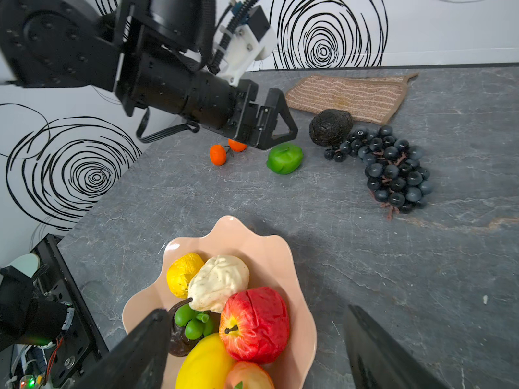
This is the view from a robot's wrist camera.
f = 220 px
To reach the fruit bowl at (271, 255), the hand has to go right.
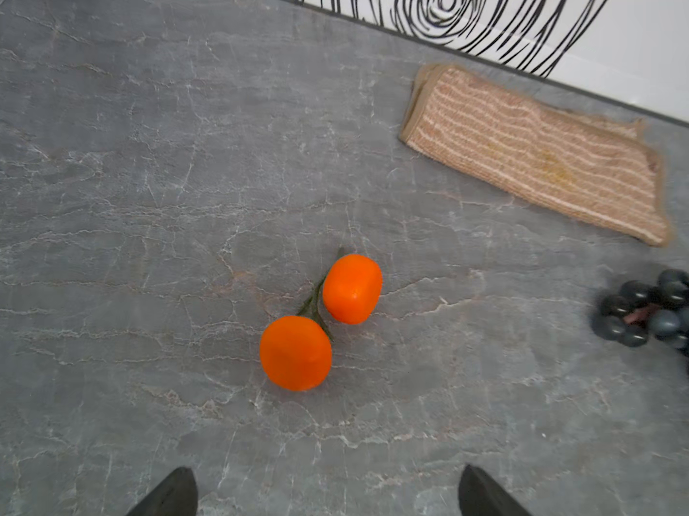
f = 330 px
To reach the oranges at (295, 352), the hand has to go left.
